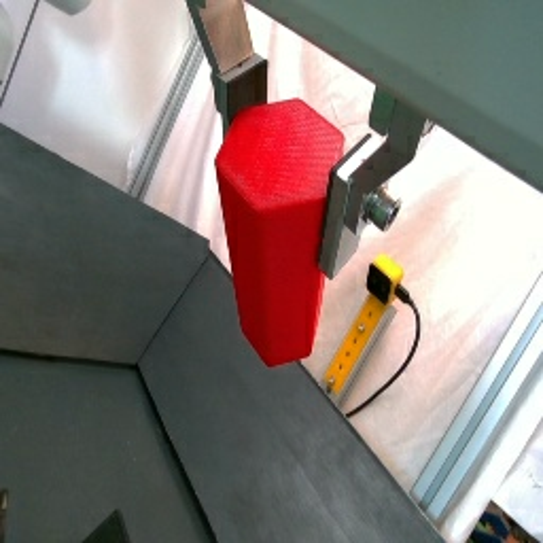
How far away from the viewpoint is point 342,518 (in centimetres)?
38.3

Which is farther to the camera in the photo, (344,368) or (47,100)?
(47,100)

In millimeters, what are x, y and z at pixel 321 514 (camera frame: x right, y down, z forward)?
(66, 211, 386)

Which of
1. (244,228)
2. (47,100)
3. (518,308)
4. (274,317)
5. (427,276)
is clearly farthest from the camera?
(47,100)

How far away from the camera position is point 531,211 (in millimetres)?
466

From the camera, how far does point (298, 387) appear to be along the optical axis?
48.5 centimetres

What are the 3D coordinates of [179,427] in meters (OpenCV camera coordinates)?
(-0.118, 0.158, 0.453)

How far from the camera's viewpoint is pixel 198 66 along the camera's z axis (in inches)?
38.98

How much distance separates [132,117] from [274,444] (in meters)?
0.874

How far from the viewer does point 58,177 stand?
1.485ft

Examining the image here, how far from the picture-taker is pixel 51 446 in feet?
1.124

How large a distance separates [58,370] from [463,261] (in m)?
0.579

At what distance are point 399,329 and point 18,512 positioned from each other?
50.4 centimetres

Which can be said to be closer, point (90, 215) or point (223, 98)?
point (223, 98)

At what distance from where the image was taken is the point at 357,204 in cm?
10.6

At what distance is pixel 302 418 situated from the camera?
456mm

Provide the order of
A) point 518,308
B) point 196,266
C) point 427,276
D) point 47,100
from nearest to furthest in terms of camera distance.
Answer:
point 518,308 < point 427,276 < point 196,266 < point 47,100

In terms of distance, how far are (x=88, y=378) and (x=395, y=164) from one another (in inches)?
18.21

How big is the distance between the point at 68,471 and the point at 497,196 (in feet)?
2.028

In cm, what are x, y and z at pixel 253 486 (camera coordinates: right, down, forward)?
(-1.4, 19.6, 40.6)

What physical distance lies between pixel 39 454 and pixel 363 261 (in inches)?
19.42

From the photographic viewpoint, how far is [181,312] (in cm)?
57.5

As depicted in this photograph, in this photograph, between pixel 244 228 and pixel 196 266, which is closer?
pixel 244 228
